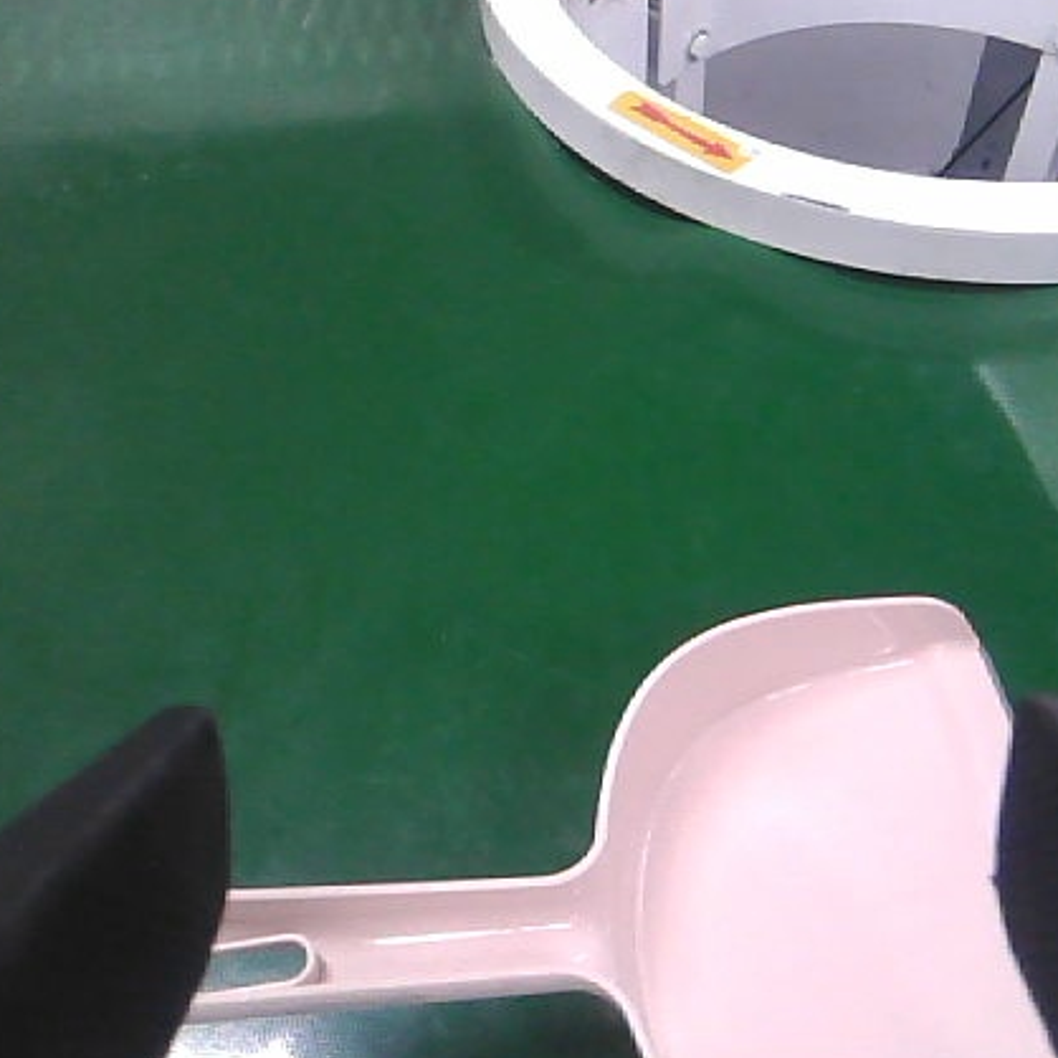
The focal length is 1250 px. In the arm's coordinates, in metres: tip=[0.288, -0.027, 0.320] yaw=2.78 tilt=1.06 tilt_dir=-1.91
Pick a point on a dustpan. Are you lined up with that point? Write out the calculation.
Dustpan: pixel (851, 856)
Going straight down, the gripper lands: below the picture
Gap right in the picture ≈ 0.080 m
Gap up in the picture ≈ 0.111 m
Picture right, in the arm's axes = (cos(yaw), sin(yaw)) = (cos(2.78), sin(2.78)) = (-0.935, 0.354)
Picture up, in the arm's axes = (-sin(yaw), cos(yaw)) = (-0.354, -0.935)
Move = gap right × picture right + gap up × picture up = 0.080 × (-0.935, 0.354) + 0.111 × (-0.354, -0.935) = (-0.114, -0.075) m
New position = tip + move = (0.288, -0.027) + (-0.114, -0.075) = (0.174, -0.102) m
Distance to move = √((-0.114)² + (-0.075)²) = 0.136 m
Lined up (within 0.02 m)? 0.136 ≥ 0.02, so no
